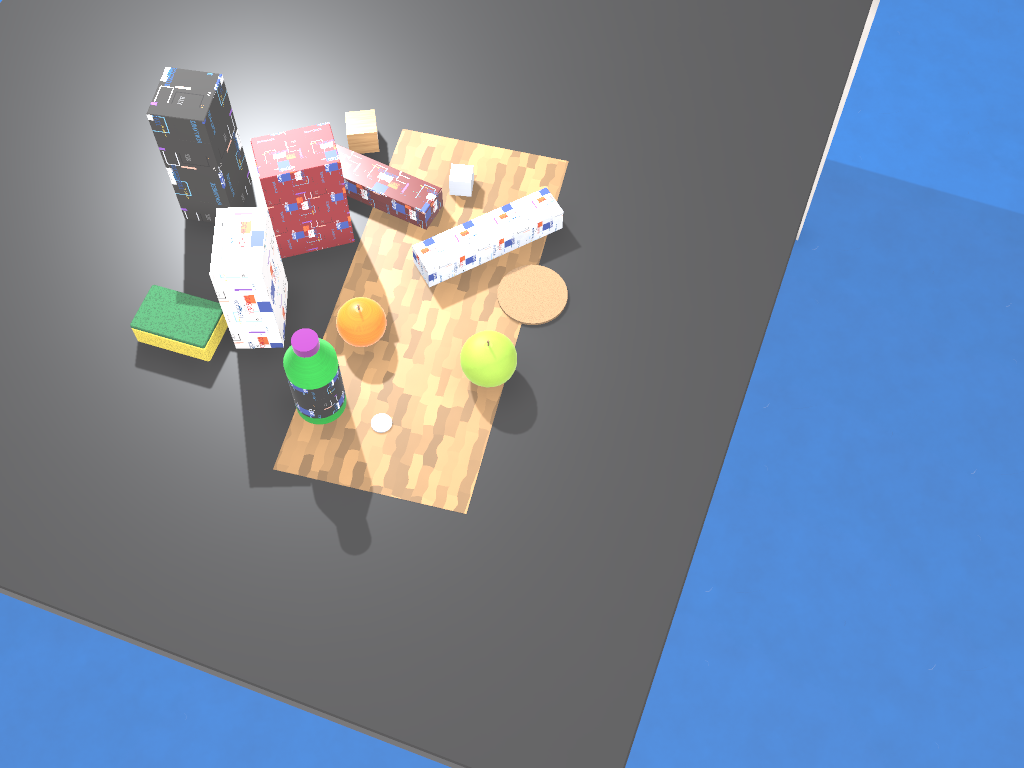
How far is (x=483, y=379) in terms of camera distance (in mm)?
1452

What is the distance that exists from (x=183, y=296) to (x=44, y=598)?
38.9 centimetres

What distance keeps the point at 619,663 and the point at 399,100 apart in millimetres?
837

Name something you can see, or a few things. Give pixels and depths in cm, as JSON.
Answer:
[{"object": "cube", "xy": [461, 180], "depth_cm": 161.0}, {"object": "coaster", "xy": [532, 294], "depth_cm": 155.3}]

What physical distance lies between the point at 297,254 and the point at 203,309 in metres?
0.15

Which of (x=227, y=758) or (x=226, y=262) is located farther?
(x=227, y=758)

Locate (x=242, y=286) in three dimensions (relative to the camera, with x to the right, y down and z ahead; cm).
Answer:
(-30.4, -11.0, 140.1)

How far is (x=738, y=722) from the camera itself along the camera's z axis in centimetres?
190.8

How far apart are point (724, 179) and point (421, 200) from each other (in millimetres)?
405

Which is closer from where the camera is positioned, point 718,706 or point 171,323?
point 171,323

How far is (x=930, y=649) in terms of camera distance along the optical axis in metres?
1.97

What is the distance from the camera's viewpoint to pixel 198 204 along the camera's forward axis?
1580 mm

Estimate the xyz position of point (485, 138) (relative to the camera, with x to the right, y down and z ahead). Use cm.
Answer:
(-3.6, -33.2, 168.3)

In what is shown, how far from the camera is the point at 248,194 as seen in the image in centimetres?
163.4

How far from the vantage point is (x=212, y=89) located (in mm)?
1459

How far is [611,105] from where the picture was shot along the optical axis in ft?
5.62

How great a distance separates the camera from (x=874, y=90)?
100.33 inches

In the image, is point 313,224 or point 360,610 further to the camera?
point 313,224
